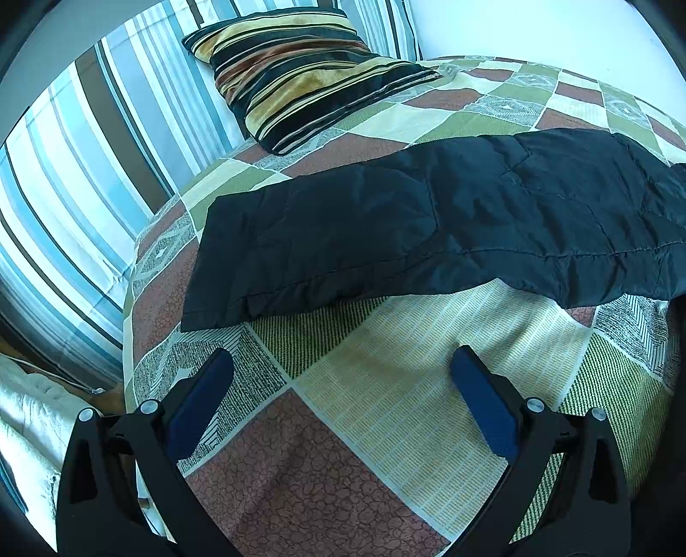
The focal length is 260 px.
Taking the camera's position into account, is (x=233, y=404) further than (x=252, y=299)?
No

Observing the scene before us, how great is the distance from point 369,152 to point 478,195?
14.5cm

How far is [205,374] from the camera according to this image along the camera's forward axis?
87 millimetres

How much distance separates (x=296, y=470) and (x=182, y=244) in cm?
23.9

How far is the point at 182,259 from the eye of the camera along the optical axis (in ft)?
0.70

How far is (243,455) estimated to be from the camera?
0.299 ft

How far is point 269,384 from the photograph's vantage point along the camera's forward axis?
11.2 cm

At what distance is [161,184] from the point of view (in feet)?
1.42

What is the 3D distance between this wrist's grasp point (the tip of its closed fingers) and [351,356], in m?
0.02

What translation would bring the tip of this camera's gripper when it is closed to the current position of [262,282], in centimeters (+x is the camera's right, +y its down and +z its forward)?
(-4.3, -3.2, 0.5)

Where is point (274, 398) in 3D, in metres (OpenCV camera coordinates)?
(-0.031, 0.055, 0.107)

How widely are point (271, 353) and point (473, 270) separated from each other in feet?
0.33

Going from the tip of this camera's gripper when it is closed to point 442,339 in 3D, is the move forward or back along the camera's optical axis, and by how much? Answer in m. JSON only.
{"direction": "back", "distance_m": 0.026}

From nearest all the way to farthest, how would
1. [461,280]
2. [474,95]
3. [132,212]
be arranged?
1. [461,280]
2. [474,95]
3. [132,212]

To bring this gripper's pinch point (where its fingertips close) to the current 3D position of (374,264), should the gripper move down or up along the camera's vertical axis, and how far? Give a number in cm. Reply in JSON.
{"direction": "up", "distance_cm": 4.0}

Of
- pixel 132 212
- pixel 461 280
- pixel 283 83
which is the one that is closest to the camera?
pixel 461 280

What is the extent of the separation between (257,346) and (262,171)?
0.23m

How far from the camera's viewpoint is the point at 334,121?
334 mm

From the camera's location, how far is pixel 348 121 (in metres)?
0.32

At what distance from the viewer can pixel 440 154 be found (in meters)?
0.16

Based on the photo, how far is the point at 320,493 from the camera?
0.247 ft

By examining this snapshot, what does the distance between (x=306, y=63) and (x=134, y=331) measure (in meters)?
0.45

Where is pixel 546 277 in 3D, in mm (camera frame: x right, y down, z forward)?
(85, 0, 87)

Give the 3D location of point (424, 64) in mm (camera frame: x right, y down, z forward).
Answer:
(215, -564, 508)

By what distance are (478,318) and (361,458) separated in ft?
0.25

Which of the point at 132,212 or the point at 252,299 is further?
the point at 132,212
